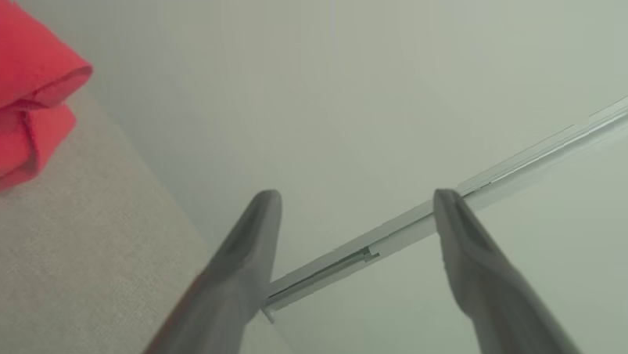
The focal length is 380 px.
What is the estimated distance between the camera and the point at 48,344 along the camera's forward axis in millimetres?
235

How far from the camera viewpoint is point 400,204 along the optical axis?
2.402 feet

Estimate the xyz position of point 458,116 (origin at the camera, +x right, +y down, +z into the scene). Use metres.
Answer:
(0.257, -0.107, 0.666)

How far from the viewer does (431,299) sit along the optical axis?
0.809m

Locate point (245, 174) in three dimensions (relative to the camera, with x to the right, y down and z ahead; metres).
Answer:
(-0.122, -0.006, 0.723)

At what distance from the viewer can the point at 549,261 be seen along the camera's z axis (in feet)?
2.513

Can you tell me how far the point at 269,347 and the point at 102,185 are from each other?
0.247 meters

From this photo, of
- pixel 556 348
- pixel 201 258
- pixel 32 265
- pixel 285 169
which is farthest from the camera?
pixel 285 169

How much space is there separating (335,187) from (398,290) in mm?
265

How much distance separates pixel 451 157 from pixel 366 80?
8.37 inches

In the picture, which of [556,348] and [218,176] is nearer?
[556,348]

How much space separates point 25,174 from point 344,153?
0.502 metres

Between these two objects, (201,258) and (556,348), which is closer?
(556,348)

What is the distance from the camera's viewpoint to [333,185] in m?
0.724

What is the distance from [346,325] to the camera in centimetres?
84.0

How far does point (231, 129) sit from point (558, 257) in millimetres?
695

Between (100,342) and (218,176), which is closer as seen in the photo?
(100,342)

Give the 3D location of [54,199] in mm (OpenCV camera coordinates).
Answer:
(-176, 15, 287)

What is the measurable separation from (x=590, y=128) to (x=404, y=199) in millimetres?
372

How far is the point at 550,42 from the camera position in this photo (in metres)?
0.609

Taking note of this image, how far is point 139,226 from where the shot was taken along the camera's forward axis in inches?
14.04

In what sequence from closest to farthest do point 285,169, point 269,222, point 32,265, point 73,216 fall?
point 269,222 → point 32,265 → point 73,216 → point 285,169

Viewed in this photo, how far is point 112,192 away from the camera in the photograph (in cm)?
34.6
